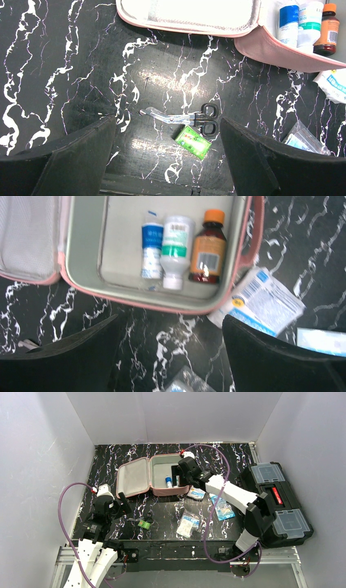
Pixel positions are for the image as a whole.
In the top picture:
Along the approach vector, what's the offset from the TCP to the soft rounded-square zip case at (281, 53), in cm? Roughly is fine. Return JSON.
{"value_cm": 16}

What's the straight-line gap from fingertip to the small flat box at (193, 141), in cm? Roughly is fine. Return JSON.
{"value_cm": 16}

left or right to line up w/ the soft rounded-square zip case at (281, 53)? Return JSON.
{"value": "right"}

